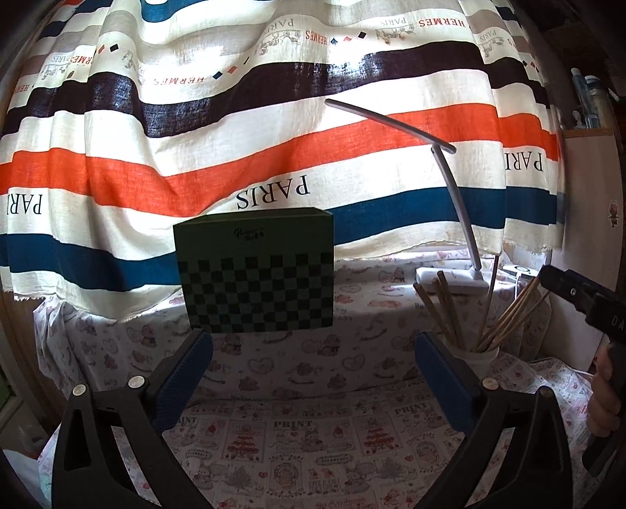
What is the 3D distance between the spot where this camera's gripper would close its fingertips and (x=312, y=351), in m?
0.201

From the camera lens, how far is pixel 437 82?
0.908ft

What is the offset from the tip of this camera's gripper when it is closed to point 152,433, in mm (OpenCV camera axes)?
(-43, 12, -89)

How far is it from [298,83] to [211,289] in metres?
0.306

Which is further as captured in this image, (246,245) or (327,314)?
(327,314)

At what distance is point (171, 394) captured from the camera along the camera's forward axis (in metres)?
0.066

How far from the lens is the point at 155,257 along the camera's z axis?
0.939ft

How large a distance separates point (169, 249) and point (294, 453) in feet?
1.052

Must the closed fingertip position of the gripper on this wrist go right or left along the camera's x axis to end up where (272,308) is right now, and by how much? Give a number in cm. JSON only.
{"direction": "left", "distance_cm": 4.3}

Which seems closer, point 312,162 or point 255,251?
point 255,251

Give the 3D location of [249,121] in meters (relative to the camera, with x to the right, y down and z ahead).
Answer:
(-0.081, -0.181, 0.267)

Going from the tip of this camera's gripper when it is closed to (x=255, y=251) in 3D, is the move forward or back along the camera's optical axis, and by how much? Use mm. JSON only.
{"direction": "forward", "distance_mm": 113}

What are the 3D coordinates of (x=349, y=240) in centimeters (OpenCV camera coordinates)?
(6.6, -3.5, 40.8)

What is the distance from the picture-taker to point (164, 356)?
287 mm

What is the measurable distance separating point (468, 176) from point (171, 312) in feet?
1.653

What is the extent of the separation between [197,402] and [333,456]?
8.80 inches

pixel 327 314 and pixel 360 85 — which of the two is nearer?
pixel 327 314

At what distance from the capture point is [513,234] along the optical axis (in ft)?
1.150

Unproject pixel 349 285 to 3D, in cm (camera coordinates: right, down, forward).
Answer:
(6.5, 4.1, 40.8)

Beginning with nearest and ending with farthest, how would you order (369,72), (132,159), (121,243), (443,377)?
(443,377)
(132,159)
(121,243)
(369,72)

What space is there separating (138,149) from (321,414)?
447mm

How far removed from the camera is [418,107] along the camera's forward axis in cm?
32.2

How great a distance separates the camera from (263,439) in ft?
0.822

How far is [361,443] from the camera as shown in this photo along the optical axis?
0.786ft

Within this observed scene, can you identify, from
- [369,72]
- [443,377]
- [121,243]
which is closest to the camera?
[443,377]

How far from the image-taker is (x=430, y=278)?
36.1 cm

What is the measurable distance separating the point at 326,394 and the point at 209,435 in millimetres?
190
